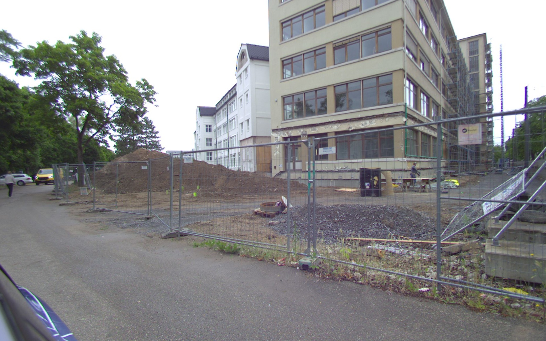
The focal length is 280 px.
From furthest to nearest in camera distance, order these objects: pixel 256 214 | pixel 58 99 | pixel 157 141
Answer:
1. pixel 157 141
2. pixel 58 99
3. pixel 256 214

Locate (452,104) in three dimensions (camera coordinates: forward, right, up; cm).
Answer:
(4137, 2673, 915)

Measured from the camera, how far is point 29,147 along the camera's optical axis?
1160 inches

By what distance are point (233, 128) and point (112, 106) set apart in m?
45.3

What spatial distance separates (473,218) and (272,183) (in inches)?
495

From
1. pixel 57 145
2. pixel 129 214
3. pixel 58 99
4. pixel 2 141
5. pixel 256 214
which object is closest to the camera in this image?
pixel 256 214

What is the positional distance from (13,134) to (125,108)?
1703 centimetres

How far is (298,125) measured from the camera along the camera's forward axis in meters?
28.1

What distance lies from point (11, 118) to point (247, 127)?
27.1 m

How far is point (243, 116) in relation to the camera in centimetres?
4457

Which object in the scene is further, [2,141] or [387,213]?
[2,141]

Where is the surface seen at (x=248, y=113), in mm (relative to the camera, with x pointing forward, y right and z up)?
(42573, -3007, 8163)

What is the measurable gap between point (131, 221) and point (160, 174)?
1242 centimetres

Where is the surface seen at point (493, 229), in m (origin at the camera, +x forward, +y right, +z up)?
(6.01, 4.76, -1.24)

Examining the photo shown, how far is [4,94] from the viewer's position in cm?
2570

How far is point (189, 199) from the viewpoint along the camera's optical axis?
1539 cm

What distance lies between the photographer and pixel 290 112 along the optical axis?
108 feet

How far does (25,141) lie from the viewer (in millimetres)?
28908

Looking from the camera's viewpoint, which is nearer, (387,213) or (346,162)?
(387,213)

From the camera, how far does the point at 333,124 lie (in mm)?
25932

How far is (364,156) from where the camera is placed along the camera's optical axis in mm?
24287

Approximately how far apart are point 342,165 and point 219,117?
58.0 meters

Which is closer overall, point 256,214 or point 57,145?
point 256,214
